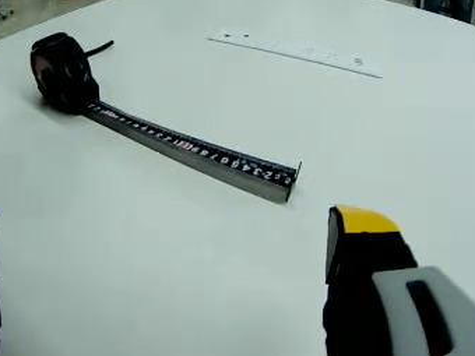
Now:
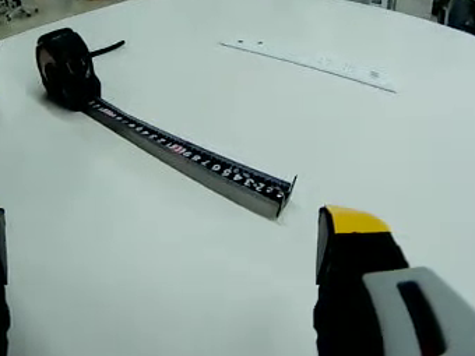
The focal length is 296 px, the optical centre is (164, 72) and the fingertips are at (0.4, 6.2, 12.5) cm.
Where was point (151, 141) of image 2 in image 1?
[157, 140]
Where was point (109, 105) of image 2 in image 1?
[110, 107]
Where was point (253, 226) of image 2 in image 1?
[260, 214]
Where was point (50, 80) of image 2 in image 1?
[47, 85]
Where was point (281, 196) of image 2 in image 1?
[289, 181]
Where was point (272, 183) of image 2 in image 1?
[279, 170]
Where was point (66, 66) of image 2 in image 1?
[64, 71]
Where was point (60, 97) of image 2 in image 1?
[58, 101]
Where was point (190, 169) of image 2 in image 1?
[197, 163]
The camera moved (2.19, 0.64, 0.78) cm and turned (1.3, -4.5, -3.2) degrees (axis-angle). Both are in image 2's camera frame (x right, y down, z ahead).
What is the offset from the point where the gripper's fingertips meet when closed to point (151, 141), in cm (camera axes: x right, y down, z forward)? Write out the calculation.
In image 1: (157, 140)
Lens distortion: small
Without the rotation = (157, 140) rotated by (-1.3, 4.5, 3.2) degrees = (176, 147)
Parallax in x = 176 - 151 = 25 px
Pixels from centre = 176 - 164 = 12 px
Depth = (focal length * move right - pixels from centre * move ahead) / parallax = (296 * 2.19 - 12 * 0.78) / 25 = (648.24 - 9.36) / 25 = 638.88 / 25 = 25.6 cm
Right of the camera = (x - centre x) * depth / focal length = (151 - 164) * 25.6 / 296 = -1.1 cm
Down from the camera = (y - centre y) * depth / focal length = (141 - 72) * 25.6 / 296 = 6.0 cm
Offset = (right, down, depth) - fingertips = (-1.1, 6.0, 25.6) - (0.4, 6.2, 12.5) = (-1.5, -0.2, 13.1) cm
Between the fingers? no
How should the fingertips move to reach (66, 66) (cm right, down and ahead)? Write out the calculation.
In image 1: (64, 71)
Lens distortion: small
Without the rotation = (64, 71) rotated by (-1.3, 4.5, 3.2) degrees = (89, 73)
Parallax in x = 89 - 66 = 23 px
Pixels from centre = 89 - 164 = -75 px
Depth = (focal length * move right - pixels from centre * move ahead) / parallax = (296 * 2.19 - (-75) * 0.78) / 23 = (648.24 - (-58.5)) / 23 = 706.74 / 23 = 30.7 cm
Right of the camera ≈ -10.6 cm
Down from the camera ≈ -0.7 cm
Offset = (right, down, depth) - fingertips = (-10.6, -0.7, 30.7) - (0.4, 6.2, 12.5) = (-11.0, -6.9, 18.2) cm
Between the fingers? no
